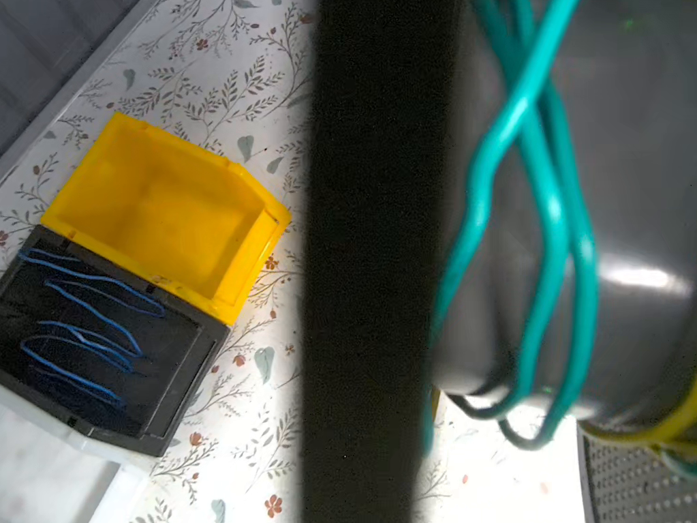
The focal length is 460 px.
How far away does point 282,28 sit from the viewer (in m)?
0.547

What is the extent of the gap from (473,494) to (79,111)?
552 mm

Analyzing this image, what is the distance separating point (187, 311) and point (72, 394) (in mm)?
130

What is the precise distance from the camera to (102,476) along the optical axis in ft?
1.378

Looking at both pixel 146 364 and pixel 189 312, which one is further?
pixel 146 364

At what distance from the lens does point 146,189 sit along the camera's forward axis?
49.7cm

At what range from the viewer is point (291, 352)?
1.449 feet

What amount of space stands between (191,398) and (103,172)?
0.215 metres

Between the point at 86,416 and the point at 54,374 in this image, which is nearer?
the point at 86,416

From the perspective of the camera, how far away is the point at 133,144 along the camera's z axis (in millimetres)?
470

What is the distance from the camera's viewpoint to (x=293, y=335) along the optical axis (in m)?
0.447

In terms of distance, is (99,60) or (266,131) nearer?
(266,131)

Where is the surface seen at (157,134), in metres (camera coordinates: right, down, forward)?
(-0.171, -0.106, 0.435)

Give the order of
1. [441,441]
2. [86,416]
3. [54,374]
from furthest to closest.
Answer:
[54,374] → [441,441] → [86,416]

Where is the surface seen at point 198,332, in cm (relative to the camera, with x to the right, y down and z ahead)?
(-13.0, 5.9, 40.8)

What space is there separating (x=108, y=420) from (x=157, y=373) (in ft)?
0.199

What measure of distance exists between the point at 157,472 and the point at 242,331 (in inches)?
5.48

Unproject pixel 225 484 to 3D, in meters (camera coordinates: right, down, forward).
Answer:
(-0.111, 0.190, 0.413)

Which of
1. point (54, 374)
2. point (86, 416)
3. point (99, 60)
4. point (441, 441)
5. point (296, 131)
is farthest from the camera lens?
point (99, 60)

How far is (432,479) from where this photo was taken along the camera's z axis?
0.400 m

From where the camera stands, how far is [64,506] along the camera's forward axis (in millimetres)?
417

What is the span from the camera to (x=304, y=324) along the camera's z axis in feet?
1.473

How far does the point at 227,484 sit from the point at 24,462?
0.188 metres
